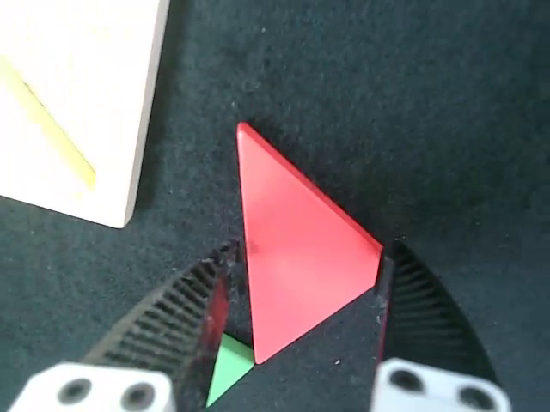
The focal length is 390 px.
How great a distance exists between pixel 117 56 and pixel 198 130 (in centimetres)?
2.9

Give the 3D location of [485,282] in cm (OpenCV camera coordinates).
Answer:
(7.6, 2.9, 13.8)

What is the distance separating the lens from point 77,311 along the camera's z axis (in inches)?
6.13

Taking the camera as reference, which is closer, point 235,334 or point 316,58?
point 316,58

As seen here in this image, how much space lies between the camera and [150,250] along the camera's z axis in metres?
0.140

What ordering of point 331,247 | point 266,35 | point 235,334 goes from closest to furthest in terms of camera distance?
point 266,35
point 331,247
point 235,334

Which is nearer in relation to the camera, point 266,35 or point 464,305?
point 266,35

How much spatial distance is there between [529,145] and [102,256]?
0.473 ft

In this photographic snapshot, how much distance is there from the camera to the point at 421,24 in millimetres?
101

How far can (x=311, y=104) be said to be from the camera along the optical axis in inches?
4.42

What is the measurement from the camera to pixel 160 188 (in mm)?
128

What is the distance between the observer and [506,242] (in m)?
0.130

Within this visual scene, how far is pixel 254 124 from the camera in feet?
0.380

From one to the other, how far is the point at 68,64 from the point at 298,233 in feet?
0.274

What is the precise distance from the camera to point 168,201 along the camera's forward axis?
130 mm

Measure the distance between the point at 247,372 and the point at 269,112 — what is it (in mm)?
113

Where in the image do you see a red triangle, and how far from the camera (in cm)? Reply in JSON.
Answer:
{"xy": [296, 245], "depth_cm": 12.7}

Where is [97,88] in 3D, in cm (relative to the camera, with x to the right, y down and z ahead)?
(-4.9, -3.2, 11.2)
